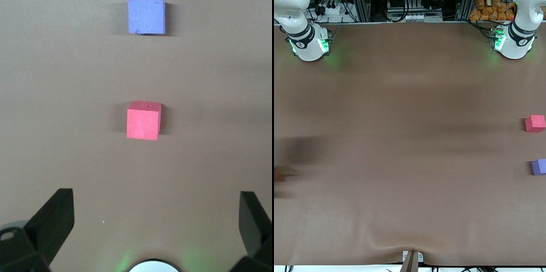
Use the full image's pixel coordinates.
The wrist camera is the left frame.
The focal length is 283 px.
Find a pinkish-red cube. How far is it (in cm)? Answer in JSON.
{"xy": [144, 121], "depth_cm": 54.2}
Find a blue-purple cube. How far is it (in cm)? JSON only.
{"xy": [147, 17], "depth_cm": 49.3}
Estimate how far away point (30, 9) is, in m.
0.55
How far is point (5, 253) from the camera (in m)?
0.10
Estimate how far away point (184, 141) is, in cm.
61.2
